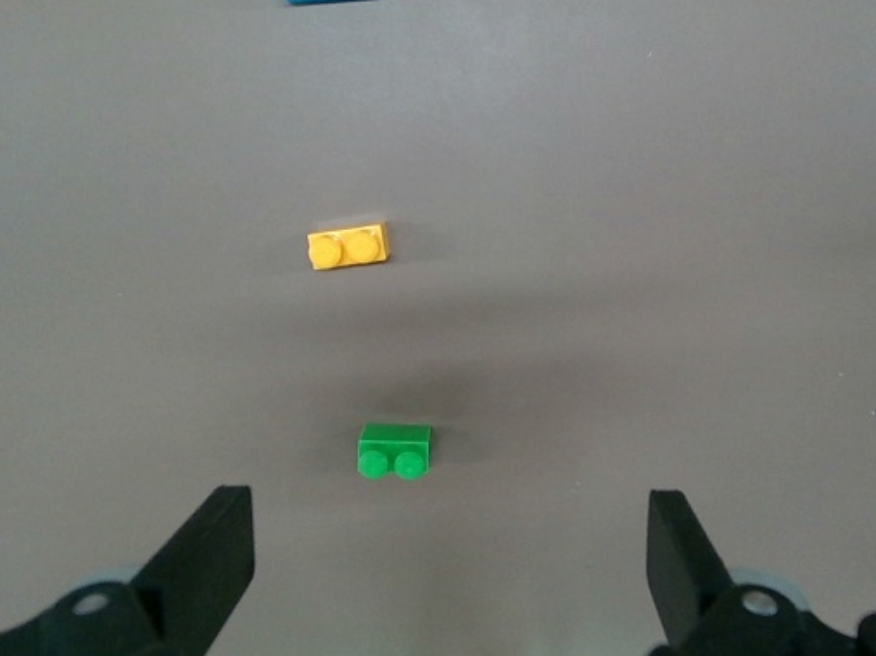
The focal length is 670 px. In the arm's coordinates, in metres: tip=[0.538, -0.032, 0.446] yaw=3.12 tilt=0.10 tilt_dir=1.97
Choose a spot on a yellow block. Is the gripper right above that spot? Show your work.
Yellow block: at (361, 244)
Going straight down, the gripper lands at: (464, 230)
Gap right in the image: about -0.085 m
Gap up in the image: about -0.003 m
Image right, in the arm's axes = (cos(yaw), sin(yaw)) = (cos(3.12), sin(3.12)) = (-1.000, 0.022)
Image up, in the arm's axes = (-sin(yaw), cos(yaw)) = (-0.022, -1.000)
Move = gap right * image right + gap up * image up = -0.085 * (-1.000, 0.022) + (-0.003) * (-0.022, -1.000) = (0.085, 0.001) m
Goal = tip + move = (0.538, -0.032) + (0.085, 0.001) = (0.623, -0.031) m
Distance to move = sqrt(0.085^2 + 0.001^2) = 0.085 m
Lined up (within 0.02 m)? 0.085 >= 0.02, so no
